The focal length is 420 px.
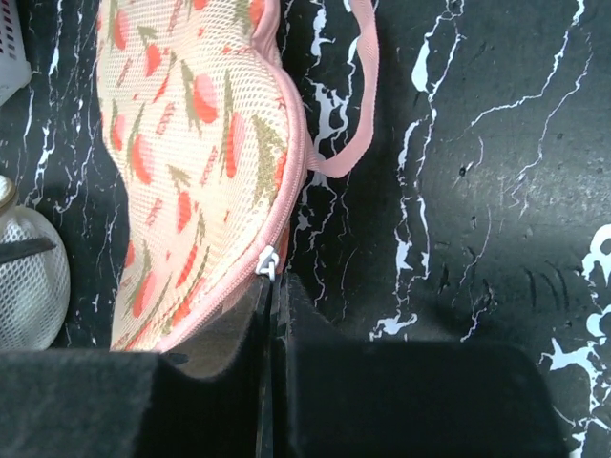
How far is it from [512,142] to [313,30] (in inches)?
5.38

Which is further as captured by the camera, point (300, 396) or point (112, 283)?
point (112, 283)

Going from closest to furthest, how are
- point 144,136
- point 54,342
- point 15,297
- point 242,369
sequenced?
1. point 242,369
2. point 144,136
3. point 15,297
4. point 54,342

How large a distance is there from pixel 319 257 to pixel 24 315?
270 millimetres

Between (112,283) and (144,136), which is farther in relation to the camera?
(112,283)

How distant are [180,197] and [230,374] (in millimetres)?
173

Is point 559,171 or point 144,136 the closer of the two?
point 559,171

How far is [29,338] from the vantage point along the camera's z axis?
0.359m

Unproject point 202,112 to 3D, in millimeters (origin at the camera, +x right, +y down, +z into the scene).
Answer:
(-52, -59, 208)

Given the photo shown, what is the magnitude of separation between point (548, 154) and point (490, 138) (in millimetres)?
27

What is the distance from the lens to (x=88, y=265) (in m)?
0.368

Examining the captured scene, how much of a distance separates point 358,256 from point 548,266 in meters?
0.094

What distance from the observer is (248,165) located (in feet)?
0.528

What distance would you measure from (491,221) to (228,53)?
152 millimetres

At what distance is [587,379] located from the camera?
182 mm

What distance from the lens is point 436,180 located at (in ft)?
0.711

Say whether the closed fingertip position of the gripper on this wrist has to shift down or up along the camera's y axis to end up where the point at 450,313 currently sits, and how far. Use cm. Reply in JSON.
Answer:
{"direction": "down", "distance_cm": 2.4}

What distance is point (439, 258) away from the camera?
215 millimetres

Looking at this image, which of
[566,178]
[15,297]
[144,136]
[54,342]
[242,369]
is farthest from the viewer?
[54,342]

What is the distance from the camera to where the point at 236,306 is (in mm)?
104

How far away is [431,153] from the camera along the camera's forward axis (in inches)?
8.61

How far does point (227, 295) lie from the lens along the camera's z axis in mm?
137

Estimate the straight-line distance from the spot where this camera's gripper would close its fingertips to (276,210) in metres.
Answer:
0.027

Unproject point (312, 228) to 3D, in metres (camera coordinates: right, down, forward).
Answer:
(0.004, 0.000, 0.254)

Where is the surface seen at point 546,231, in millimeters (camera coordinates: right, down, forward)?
(111, 1, 192)

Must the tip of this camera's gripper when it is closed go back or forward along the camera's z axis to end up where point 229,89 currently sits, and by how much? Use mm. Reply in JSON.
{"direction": "forward", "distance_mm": 42}

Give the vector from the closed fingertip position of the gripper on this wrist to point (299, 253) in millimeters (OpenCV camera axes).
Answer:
(7, -4, 109)
